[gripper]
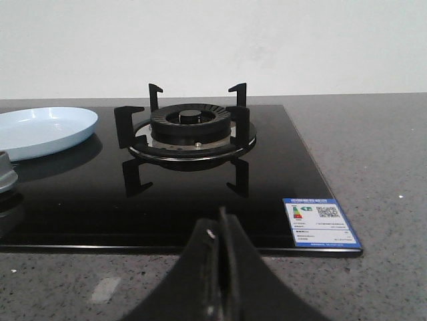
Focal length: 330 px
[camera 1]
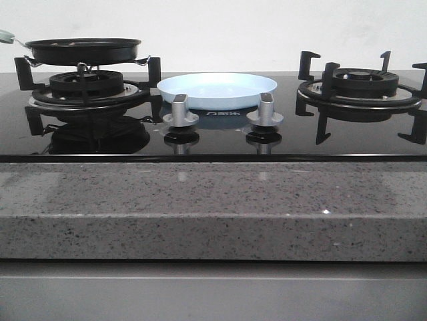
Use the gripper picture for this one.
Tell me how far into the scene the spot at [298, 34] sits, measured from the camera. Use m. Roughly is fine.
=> About 0.66 metres
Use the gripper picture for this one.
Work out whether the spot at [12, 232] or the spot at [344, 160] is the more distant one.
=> The spot at [344, 160]
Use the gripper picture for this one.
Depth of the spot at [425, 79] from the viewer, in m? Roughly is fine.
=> About 0.69 metres
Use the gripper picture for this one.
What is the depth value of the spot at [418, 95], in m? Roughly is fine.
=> About 0.67 metres
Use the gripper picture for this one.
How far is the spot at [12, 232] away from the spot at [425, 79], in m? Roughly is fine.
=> About 0.77 metres
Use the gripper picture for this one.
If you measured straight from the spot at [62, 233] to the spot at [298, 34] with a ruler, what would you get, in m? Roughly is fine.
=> About 0.58 metres
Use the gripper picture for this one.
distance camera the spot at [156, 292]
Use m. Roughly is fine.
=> About 0.07 metres
